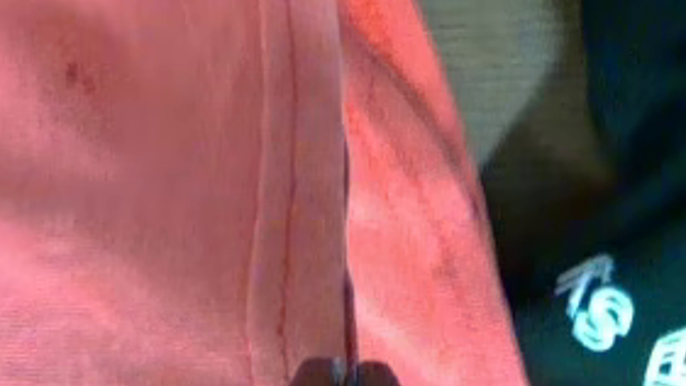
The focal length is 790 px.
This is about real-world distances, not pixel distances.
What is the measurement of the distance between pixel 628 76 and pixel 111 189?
122 millimetres

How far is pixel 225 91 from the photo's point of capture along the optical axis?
0.596ft

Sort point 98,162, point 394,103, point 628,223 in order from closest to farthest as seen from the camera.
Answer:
point 628,223 < point 394,103 < point 98,162

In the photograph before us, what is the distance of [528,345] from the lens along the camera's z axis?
167 millimetres

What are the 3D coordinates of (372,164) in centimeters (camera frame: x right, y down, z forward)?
(0.6, -0.6, 17.0)

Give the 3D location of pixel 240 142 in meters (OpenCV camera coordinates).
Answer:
(-0.024, -0.012, 0.183)

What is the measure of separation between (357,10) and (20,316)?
0.388 feet

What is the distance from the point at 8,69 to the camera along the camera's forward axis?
19.3cm

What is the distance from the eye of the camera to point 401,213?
17.1 cm

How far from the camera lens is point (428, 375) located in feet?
0.574

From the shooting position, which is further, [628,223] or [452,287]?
[452,287]

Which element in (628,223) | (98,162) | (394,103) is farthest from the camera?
(98,162)

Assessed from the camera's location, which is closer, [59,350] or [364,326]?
[364,326]

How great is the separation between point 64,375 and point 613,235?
0.140 metres

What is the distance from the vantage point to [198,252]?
0.191 metres

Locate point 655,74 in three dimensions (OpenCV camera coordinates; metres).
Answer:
(0.057, -0.022, 0.142)

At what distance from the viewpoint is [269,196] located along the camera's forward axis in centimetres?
18.1

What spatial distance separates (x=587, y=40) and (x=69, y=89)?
121 mm

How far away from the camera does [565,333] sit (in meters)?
0.159

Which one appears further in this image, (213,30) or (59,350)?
(59,350)

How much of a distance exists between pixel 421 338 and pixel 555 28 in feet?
0.237

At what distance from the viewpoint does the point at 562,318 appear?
158mm
